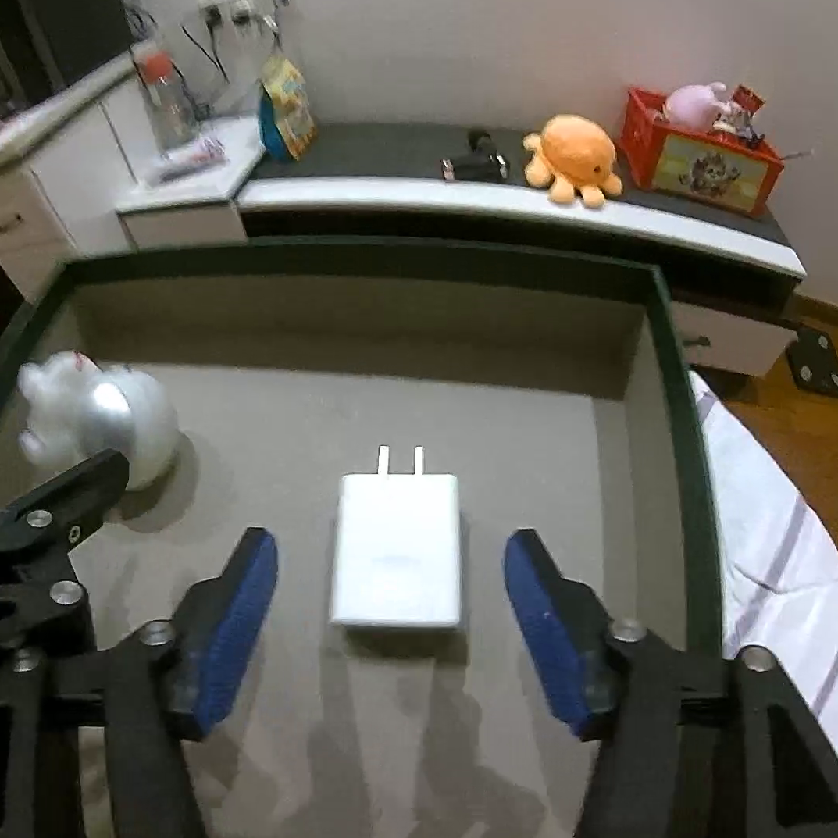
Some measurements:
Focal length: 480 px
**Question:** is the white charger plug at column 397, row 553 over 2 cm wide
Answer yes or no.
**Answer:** Yes

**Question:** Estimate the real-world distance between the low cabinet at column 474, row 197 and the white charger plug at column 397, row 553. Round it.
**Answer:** 78 cm

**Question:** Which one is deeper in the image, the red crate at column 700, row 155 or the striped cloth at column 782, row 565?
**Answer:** The red crate

